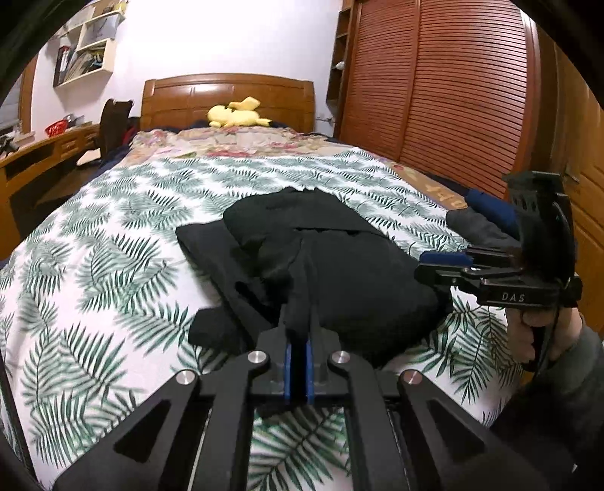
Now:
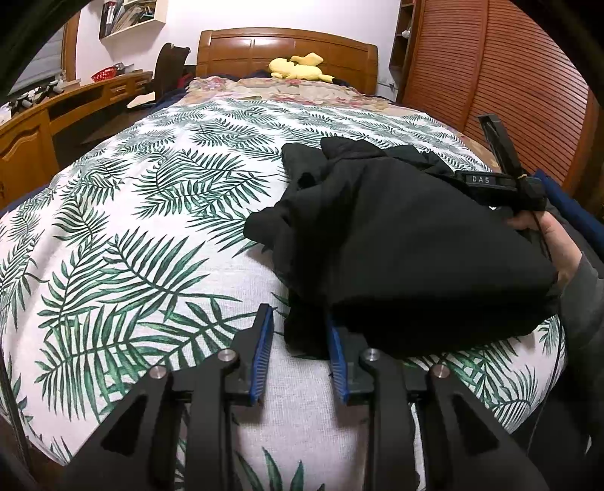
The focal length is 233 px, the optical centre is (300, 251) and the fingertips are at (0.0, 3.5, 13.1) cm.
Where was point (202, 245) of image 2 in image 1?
[122, 342]
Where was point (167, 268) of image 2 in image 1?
[101, 363]
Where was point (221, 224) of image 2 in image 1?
[137, 320]
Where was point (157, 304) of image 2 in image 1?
[97, 392]
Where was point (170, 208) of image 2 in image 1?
[101, 302]
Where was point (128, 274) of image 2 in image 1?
[76, 367]
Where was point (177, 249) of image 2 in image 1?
[106, 346]
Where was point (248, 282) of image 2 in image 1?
[153, 378]
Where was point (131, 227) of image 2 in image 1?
[75, 322]
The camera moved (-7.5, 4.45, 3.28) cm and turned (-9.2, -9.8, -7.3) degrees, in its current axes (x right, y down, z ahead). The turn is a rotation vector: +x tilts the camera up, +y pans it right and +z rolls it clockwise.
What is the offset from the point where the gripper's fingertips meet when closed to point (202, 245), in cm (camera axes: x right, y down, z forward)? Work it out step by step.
Same point in image 1: (122, 342)
Lens distortion: too large to triangulate
Depth by eye ~ 17.6 cm
Right of the camera ~ -7.9 cm
Down from the camera ~ -0.5 cm
Offset = (right, down, depth) - fingertips = (-7.9, -0.5, 17.6) - (0.0, 3.5, 13.1) = (-7.9, -4.0, 4.5) cm
Between the fingers? no
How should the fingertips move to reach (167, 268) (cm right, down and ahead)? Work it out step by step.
Same point in image 1: (101, 363)
Lens distortion: too large to triangulate
Depth by eye ~ 14.9 cm
Right of the camera ~ -9.6 cm
Down from the camera ~ 1.2 cm
Offset = (right, down, depth) - fingertips = (-9.6, 1.2, 14.9) - (0.0, 3.5, 13.1) = (-9.6, -2.3, 1.8) cm
Between the fingers? no
